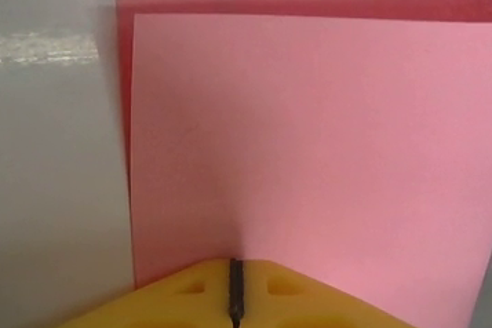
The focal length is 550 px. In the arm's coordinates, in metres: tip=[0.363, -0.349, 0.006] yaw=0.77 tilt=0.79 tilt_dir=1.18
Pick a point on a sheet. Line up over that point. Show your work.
Sheet: pixel (342, 152)
Where the gripper would land: (225, 279)
Error right in the image ≈ 0.014 m
Error up in the image ≈ 0.023 m
Image right, in the arm's axes = (cos(yaw), sin(yaw)) = (cos(0.77), sin(0.77)) = (0.718, 0.696)
Image up, in the arm's axes = (-sin(yaw), cos(yaw)) = (-0.696, 0.718)
Move = error right × image right + error up × image up = 0.014 × (0.718, 0.696) + 0.023 × (-0.696, 0.718) = (-0.006, 0.026) m
Target = tip + move = (0.363, -0.349) + (-0.006, 0.026) = (0.357, -0.323) m
Distance to move = √((-0.006)² + 0.026²) = 0.027 m
Lined up already (within 0.02 m)? 0.027 ≥ 0.02, so no
